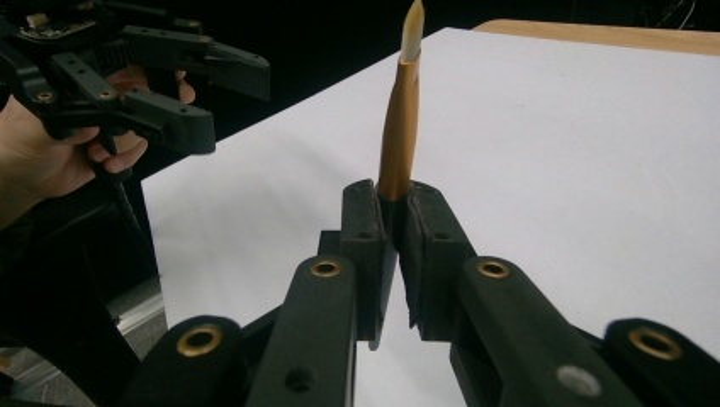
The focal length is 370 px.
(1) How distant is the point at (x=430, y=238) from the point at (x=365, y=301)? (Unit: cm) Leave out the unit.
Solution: 1.9
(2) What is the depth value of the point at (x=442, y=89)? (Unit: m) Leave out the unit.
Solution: 0.420
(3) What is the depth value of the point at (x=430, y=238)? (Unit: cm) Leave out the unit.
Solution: 7.8
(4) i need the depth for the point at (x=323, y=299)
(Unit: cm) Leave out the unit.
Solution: 6.3
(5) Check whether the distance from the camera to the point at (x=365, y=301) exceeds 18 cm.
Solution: No
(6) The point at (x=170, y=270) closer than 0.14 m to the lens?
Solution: No
